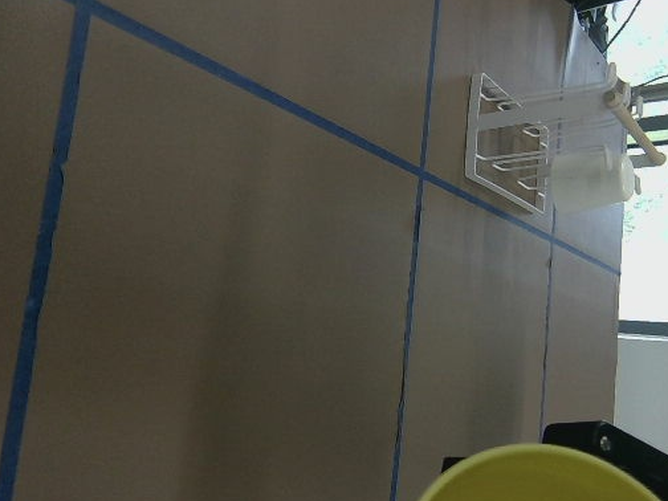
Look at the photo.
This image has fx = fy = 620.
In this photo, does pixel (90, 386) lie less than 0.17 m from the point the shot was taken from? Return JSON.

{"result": false}

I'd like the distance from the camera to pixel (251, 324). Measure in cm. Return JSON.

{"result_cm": 48.4}

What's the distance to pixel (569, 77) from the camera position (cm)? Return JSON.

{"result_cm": 104.9}

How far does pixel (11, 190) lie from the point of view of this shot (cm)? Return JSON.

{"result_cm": 34.7}

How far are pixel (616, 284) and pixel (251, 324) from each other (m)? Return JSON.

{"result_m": 1.017}

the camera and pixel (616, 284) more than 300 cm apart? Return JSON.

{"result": false}

